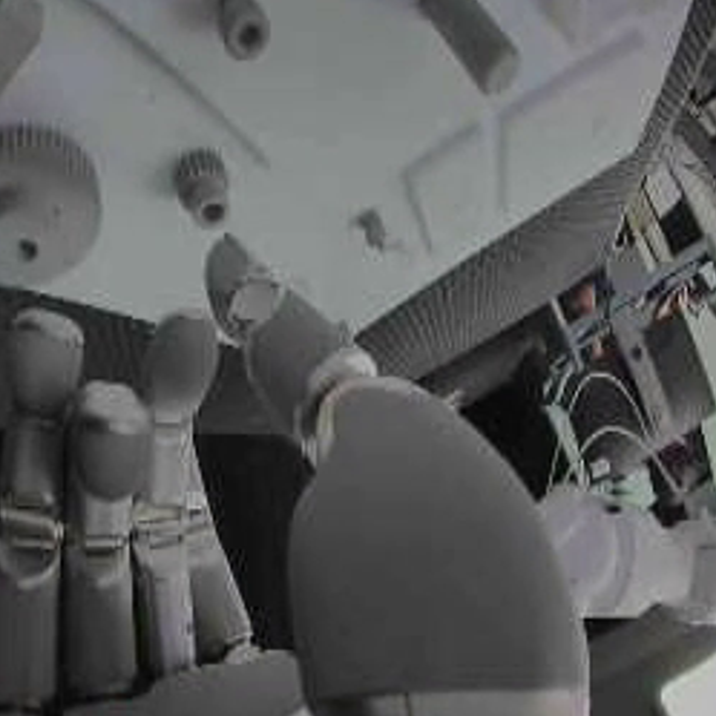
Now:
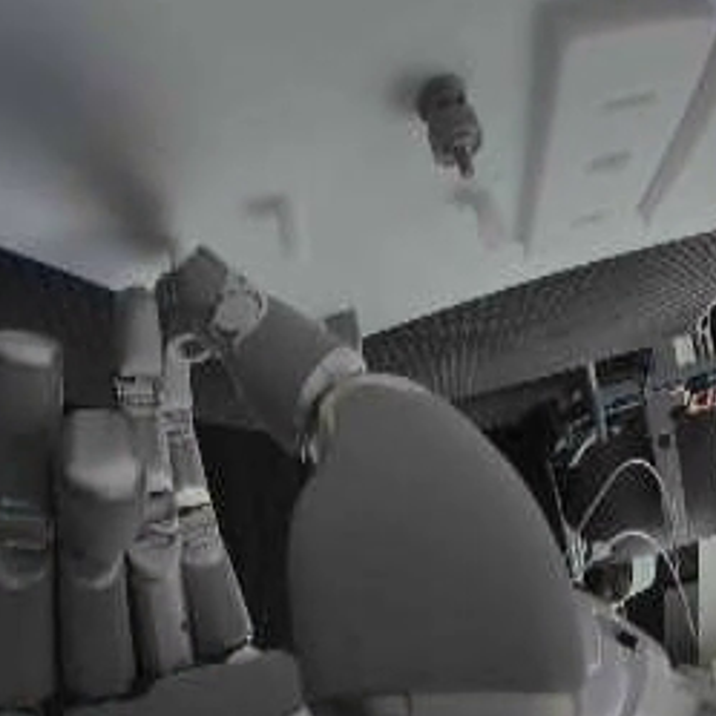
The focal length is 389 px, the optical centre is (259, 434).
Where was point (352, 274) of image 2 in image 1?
[340, 301]
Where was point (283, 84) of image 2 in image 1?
[303, 235]
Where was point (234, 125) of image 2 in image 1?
[283, 253]
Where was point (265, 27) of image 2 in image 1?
[297, 219]
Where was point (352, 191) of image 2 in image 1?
[335, 263]
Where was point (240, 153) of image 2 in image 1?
[285, 263]
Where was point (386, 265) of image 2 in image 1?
[358, 291]
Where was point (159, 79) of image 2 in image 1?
[256, 244]
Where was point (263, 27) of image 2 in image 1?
[296, 219]
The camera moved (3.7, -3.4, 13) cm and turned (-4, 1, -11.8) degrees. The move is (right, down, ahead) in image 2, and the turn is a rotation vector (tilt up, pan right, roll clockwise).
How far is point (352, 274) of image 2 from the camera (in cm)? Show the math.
In image 1: (340, 301)
Lens distortion: too large to triangulate
Depth ≈ 17.4 cm
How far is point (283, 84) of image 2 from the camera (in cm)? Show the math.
In image 1: (303, 235)
Lens distortion: too large to triangulate
Depth ≈ 7.9 cm
